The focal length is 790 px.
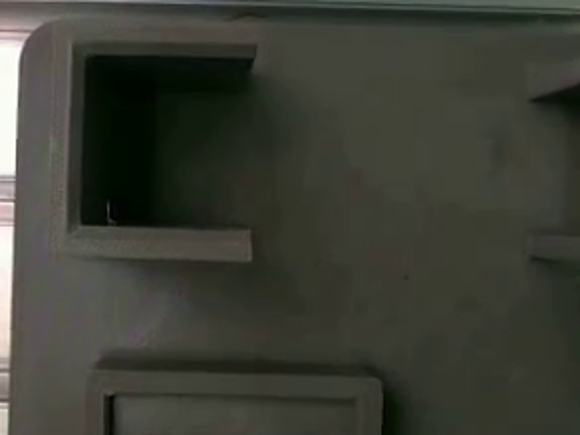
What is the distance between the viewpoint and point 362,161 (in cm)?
16.8

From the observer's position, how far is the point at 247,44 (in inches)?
5.06

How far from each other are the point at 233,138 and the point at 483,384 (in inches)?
2.89

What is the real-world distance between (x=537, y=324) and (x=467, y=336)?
1.5 cm

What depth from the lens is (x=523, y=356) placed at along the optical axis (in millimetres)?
173

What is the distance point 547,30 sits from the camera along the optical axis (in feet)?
0.591

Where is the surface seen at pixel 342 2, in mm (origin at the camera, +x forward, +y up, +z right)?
(174, 47, 11)

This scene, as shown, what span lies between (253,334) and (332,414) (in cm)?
2.2

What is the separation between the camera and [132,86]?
0.154 meters

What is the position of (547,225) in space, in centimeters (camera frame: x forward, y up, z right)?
(17.3, -0.1, 5.3)

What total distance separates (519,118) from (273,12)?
0.057 m

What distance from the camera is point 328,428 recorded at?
0.159 meters

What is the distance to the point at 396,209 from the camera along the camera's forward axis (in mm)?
169

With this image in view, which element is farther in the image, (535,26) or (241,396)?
(535,26)

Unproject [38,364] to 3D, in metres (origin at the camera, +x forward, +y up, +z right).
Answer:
(0.160, -0.031, -0.052)

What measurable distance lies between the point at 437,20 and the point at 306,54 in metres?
0.033

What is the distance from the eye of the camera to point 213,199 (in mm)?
164

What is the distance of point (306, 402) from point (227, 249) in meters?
0.047

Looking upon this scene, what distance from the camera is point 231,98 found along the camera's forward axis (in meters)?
0.165
